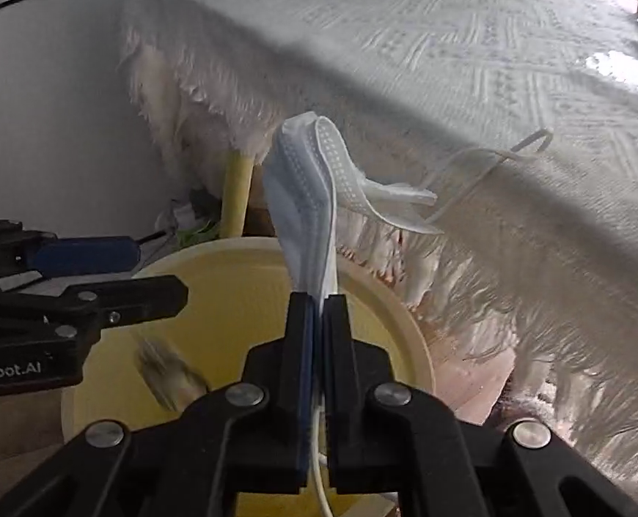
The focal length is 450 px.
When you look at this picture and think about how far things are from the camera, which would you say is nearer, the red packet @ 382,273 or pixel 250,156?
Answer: I don't see the red packet anywhere in the frame.
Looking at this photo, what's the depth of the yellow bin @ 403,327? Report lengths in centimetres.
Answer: 28.6 centimetres or so.
